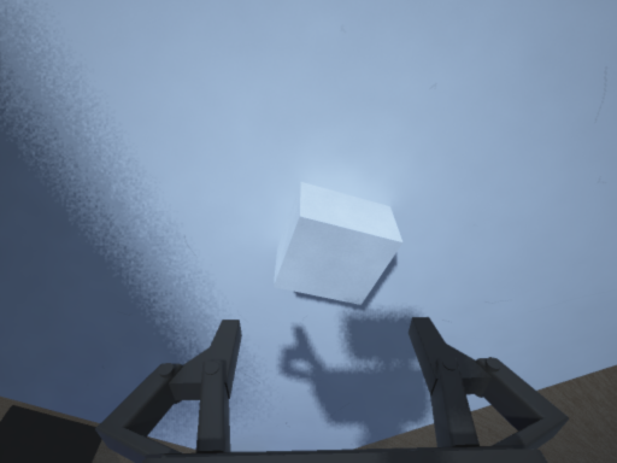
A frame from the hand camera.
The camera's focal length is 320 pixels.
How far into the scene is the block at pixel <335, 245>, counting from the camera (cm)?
15 cm

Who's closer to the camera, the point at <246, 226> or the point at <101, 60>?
The point at <101, 60>

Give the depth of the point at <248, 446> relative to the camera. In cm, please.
42 cm

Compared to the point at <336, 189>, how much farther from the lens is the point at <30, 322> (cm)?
7 cm

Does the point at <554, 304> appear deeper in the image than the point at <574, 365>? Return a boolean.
False

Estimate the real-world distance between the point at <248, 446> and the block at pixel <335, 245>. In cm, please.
39 cm

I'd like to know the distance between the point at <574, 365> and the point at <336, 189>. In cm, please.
29 cm

